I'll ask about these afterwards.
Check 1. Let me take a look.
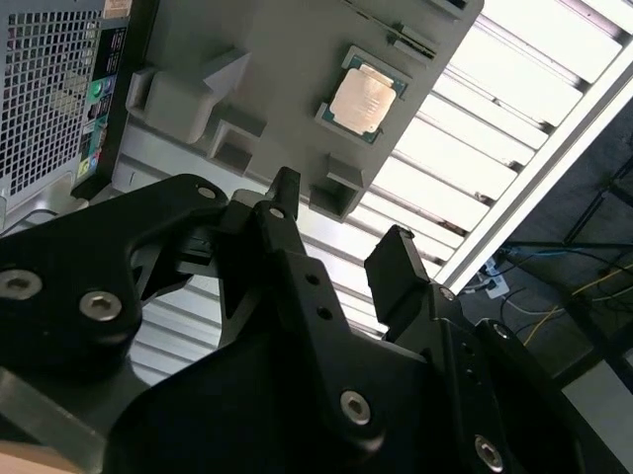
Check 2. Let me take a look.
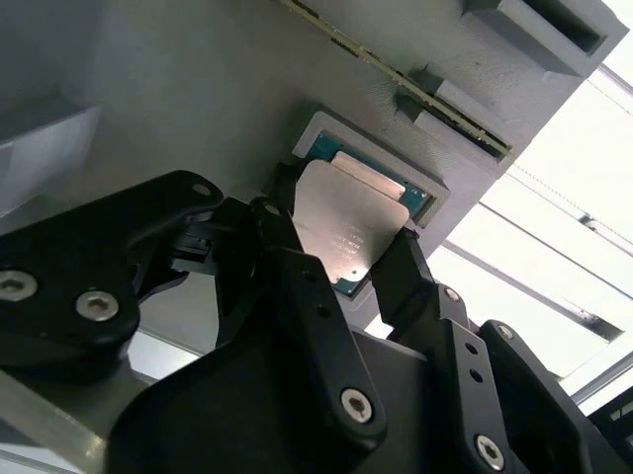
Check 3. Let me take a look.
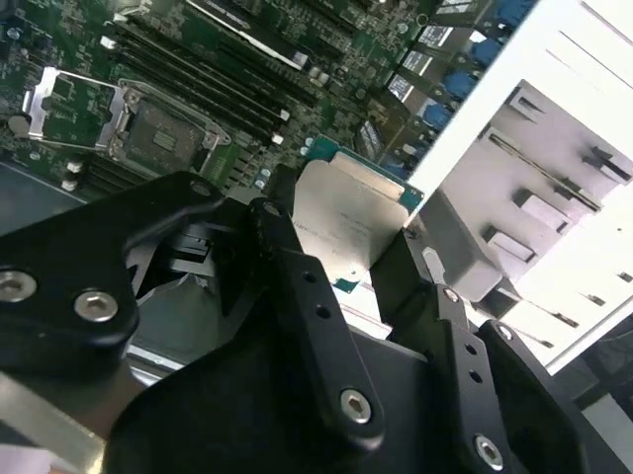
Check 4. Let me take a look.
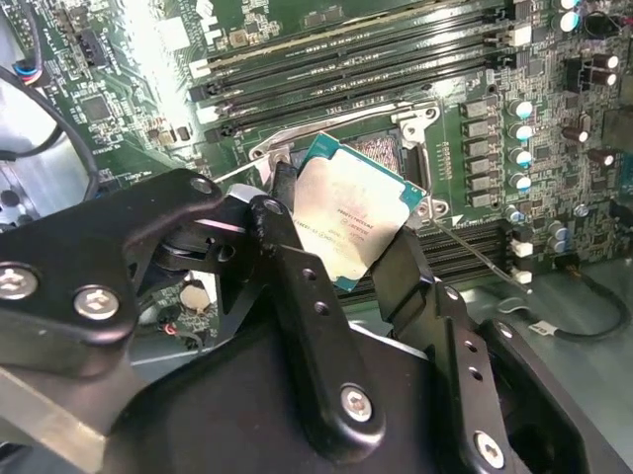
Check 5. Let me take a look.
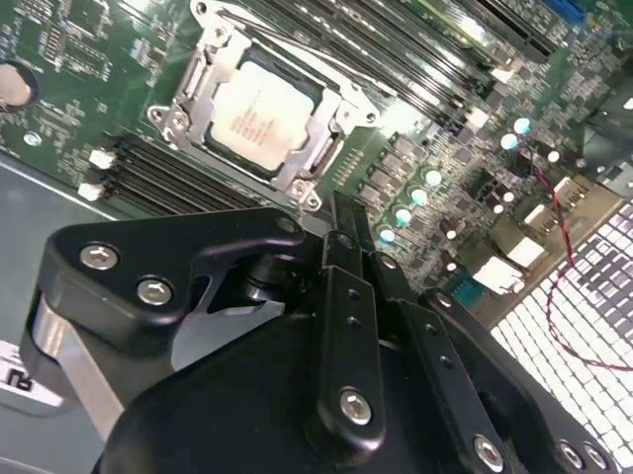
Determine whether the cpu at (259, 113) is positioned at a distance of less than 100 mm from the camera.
No
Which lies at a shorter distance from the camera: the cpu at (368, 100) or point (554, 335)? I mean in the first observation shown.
The cpu at (368, 100)
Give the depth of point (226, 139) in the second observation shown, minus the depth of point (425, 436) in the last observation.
75 mm
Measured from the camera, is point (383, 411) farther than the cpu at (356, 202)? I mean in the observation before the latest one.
No
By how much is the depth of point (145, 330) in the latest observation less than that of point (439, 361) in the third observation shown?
23 mm
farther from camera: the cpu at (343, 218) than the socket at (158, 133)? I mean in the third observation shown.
No
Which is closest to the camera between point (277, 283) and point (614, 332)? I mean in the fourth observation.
Point (277, 283)
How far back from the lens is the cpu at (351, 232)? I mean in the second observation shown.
Approximately 144 mm
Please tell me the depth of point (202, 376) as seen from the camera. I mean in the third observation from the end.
Approximately 63 mm
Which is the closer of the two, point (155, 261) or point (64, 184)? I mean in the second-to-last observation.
Point (155, 261)
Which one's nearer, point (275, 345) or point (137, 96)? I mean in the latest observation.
Point (275, 345)
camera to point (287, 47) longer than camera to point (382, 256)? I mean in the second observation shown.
No
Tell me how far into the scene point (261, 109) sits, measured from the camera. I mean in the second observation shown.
Approximately 140 mm
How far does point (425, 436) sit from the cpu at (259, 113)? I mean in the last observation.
Approximately 165 mm
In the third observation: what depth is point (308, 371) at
Approximately 64 mm
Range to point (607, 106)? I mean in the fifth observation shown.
Approximately 196 mm
